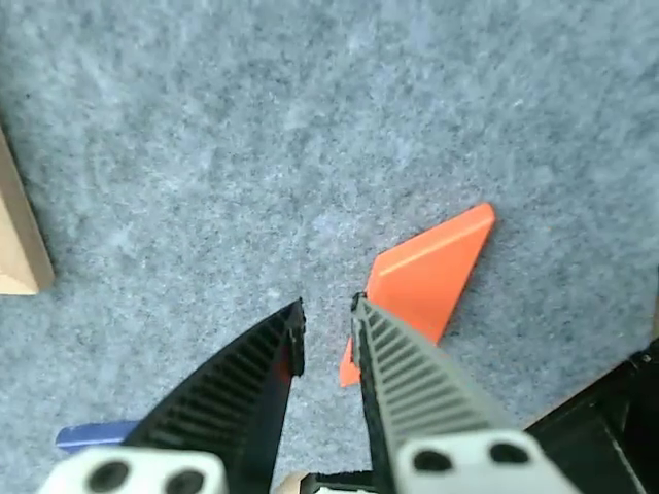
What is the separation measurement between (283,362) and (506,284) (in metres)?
0.069

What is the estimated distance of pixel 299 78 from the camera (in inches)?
4.34

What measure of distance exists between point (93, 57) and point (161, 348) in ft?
0.300

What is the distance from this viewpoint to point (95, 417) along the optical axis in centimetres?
17.6

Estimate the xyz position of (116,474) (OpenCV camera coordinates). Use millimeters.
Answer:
(-33, 35, 72)

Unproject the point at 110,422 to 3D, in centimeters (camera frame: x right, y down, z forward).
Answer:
(-8.2, 6.6, 17.7)

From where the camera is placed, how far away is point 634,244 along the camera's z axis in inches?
4.98

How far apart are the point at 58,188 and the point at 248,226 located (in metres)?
0.053

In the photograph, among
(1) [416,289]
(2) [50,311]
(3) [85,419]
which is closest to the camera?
(1) [416,289]

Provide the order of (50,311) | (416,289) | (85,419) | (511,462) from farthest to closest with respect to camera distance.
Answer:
(85,419), (50,311), (416,289), (511,462)

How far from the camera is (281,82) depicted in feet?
0.363

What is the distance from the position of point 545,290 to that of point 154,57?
0.399 ft

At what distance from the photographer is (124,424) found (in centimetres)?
17.5

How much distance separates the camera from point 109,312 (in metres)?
0.150

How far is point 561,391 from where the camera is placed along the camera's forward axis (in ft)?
0.513

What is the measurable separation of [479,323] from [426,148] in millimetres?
60

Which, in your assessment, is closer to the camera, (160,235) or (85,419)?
(160,235)

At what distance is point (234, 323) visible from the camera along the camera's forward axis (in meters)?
0.150

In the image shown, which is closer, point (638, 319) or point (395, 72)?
point (395, 72)

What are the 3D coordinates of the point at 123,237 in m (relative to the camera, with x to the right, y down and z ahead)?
(-0.060, -0.003, 0.136)

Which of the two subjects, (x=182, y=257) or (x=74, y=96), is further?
(x=182, y=257)

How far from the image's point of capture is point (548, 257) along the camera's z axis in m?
0.131

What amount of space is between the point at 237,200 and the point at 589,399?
13.3cm
